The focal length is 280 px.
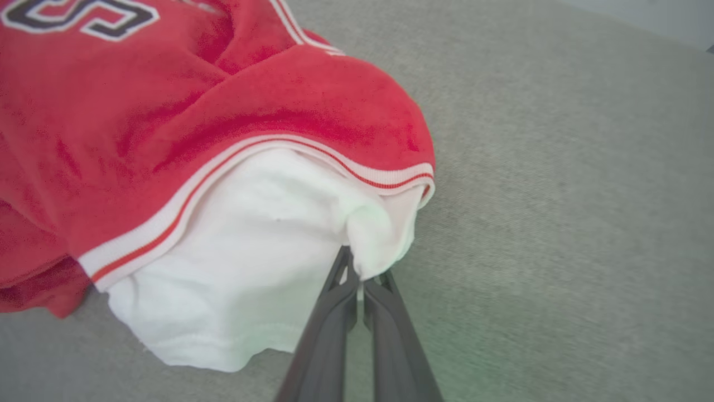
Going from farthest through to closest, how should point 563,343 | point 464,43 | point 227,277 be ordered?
point 464,43 > point 563,343 > point 227,277

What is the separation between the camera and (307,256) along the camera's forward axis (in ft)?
0.354

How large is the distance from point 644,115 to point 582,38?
0.251 ft

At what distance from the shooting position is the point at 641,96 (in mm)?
179

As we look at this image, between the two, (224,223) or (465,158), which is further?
(465,158)

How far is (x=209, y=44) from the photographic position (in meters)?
0.130

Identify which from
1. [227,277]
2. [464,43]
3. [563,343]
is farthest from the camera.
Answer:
[464,43]

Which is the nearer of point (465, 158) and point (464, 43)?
point (465, 158)

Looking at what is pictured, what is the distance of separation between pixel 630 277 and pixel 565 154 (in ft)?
0.236

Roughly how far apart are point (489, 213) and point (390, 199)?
0.064 metres

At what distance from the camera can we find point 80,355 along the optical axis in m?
0.134

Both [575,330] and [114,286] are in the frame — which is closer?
[114,286]

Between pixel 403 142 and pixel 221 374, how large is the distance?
0.136m

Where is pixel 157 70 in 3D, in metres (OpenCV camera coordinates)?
(-0.083, -0.055, 0.113)

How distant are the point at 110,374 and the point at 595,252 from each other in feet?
0.827

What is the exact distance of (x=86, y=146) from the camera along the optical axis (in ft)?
0.354

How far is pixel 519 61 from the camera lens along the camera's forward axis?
0.187m

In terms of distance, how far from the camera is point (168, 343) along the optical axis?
0.111m

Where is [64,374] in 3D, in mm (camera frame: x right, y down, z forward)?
(-149, 89, 132)

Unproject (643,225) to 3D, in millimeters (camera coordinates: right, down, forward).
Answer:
(157, 13, 144)

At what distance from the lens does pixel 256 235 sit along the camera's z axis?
0.358ft

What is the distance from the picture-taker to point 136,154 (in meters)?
0.112

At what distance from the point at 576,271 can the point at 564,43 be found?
170 mm
